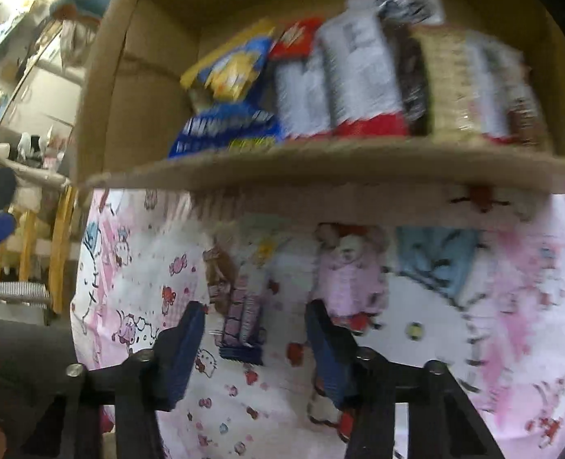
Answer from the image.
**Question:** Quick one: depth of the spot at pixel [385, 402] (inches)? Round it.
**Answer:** 2 inches.

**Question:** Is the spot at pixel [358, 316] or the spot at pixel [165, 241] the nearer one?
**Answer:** The spot at pixel [358, 316].

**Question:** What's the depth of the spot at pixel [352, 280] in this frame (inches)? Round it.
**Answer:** 5 inches.

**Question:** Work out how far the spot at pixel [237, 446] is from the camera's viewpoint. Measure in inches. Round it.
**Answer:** 5 inches.

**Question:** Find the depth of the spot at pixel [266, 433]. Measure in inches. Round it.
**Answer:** 5 inches.

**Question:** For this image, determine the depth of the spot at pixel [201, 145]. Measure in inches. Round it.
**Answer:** 5 inches.

